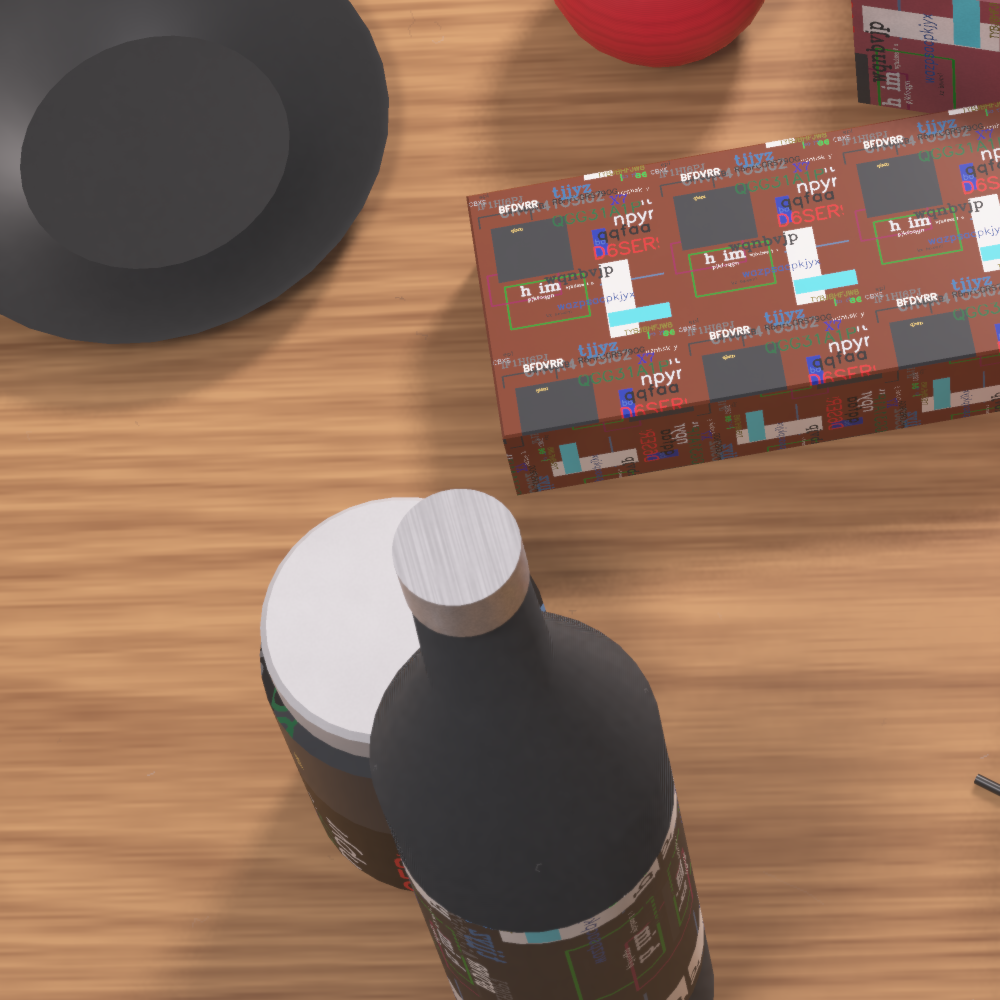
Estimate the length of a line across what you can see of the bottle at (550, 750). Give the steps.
Actual span ≈ 7.5 cm
Edge pixels: (374, 787), (661, 727)
Span in the image = √((661 − 374)² + (787 − 727)²) = 293 px
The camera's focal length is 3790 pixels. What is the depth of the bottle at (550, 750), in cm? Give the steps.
Depth = focal length × actual span ÷ span in the image = 3790 × 7.5 ÷ 293 = 97.0 cm
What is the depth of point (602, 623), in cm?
119.2
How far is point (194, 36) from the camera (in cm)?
130.8
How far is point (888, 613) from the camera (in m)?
1.182
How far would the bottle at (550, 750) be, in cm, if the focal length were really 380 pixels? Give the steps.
Depth = focal length × actual span ÷ span in the image = 380 × 7.5 ÷ 293 = 9.7 cm
